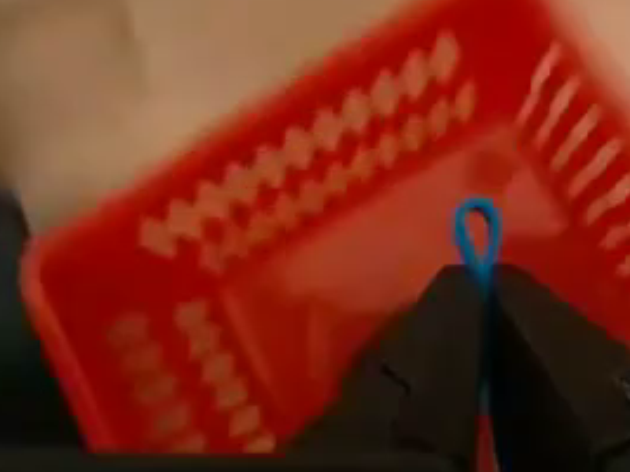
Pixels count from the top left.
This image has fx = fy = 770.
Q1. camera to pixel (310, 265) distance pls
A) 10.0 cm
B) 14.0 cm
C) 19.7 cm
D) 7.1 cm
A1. C

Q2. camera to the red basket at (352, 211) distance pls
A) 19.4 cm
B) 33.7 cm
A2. A

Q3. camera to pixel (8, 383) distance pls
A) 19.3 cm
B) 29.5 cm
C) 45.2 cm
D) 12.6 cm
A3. A

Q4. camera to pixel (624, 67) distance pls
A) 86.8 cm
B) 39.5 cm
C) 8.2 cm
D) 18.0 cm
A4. D

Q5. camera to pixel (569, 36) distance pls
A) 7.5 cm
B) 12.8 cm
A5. B

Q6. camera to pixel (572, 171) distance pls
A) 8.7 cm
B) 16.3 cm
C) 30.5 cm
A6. B

